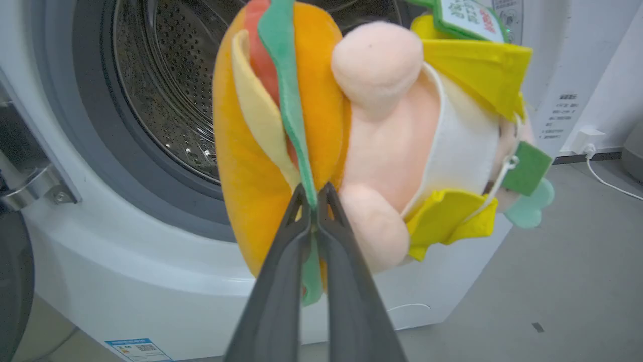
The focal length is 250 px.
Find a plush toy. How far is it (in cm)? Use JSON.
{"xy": [380, 111], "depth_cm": 9.4}
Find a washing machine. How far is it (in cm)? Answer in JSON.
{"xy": [114, 225], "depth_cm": 25.3}
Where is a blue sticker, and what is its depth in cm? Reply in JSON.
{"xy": [139, 350], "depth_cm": 38.8}
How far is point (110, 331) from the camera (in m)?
0.34
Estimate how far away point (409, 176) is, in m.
0.10
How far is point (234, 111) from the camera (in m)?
0.10
